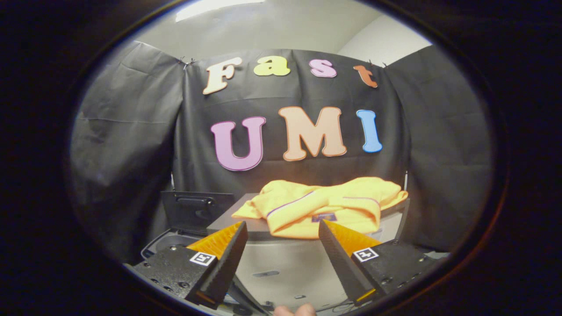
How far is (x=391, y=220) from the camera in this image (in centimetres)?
19.7

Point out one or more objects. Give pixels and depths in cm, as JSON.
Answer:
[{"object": "washing machine lid", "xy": [197, 208], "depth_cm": 44.7}]

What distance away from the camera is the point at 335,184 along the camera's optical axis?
0.722 meters

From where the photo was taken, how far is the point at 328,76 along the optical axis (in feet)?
2.395

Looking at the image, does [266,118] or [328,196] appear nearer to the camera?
[328,196]

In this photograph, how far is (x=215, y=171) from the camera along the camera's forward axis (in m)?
0.690

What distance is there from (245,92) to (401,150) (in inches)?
42.67

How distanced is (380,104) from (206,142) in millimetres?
1145

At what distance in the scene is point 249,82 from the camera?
2.223 ft

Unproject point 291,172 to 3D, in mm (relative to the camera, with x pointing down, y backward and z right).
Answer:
(48, -708, 34)

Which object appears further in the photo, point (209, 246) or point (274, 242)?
point (274, 242)

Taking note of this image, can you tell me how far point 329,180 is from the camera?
0.720 metres

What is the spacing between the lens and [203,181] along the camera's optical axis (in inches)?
26.98

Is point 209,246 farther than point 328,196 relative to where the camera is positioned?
No

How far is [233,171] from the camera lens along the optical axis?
69.6cm

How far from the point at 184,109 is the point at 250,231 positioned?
849 millimetres

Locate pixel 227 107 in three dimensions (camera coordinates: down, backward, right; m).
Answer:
(-0.347, -0.674, -0.306)

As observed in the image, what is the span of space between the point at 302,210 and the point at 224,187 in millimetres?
606
